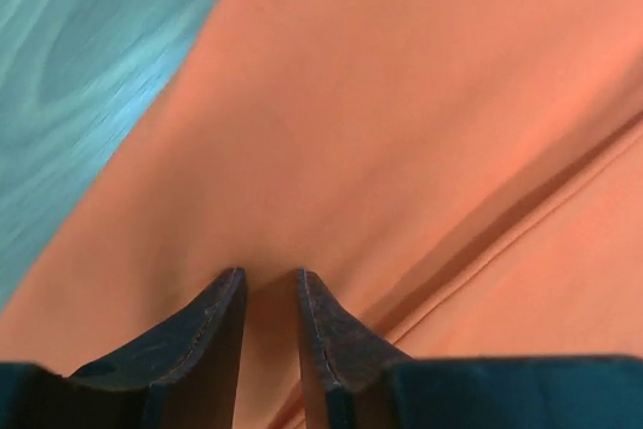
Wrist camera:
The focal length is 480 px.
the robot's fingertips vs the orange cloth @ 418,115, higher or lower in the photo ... lower
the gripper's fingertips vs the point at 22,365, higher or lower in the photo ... higher
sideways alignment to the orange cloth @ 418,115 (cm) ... 4 right
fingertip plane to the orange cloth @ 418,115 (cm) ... 3
